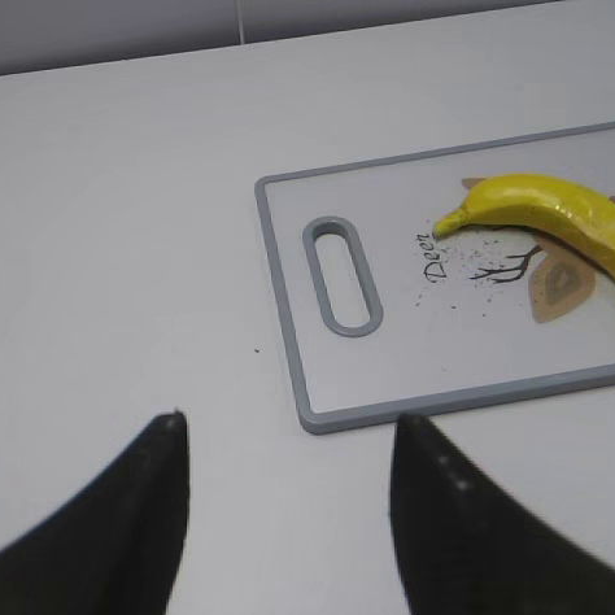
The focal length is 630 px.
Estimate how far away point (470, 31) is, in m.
0.645
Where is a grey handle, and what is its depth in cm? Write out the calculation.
Location: (325, 226)
Opposite edges: (314, 285), (368, 268)
Span in pixels = √((368 - 314)² + (285 - 268)²) = 57 px
Real span ≈ 4.0 cm
Depth = focal length · real span / span in pixels = 630 · 4.0 / 57 = 44.2 cm
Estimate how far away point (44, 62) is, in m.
0.686
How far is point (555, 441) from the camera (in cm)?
36.1
